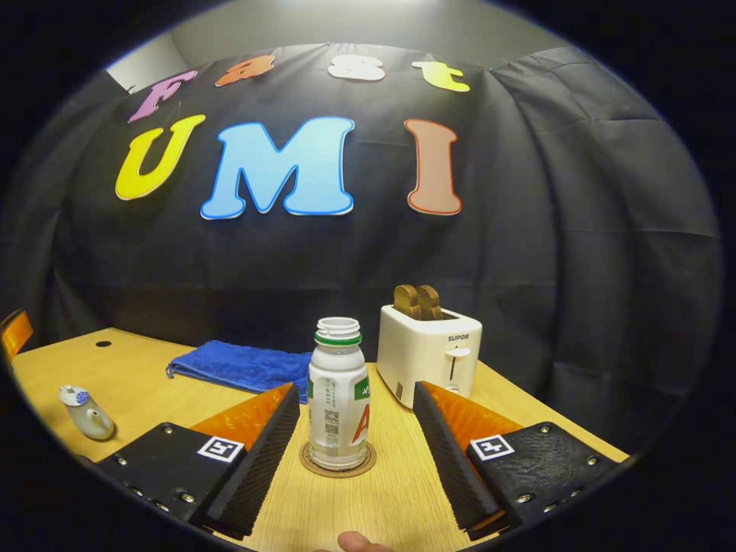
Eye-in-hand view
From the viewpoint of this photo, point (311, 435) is 189mm away.
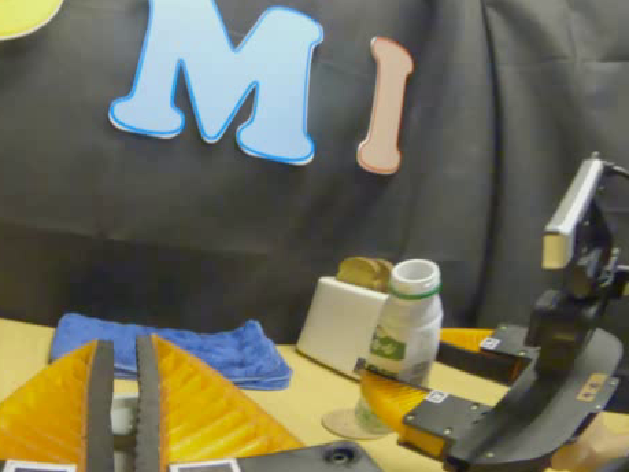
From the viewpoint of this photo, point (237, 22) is 705mm away.
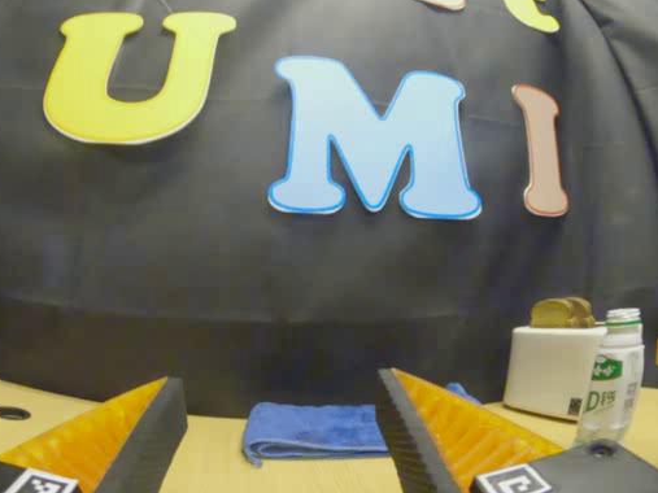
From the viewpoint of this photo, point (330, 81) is 708mm away.
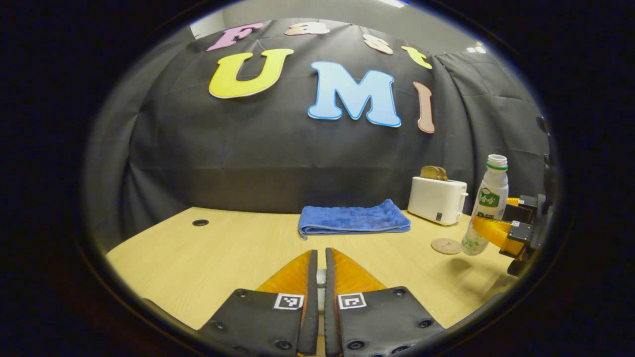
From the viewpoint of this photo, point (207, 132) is 461mm away.
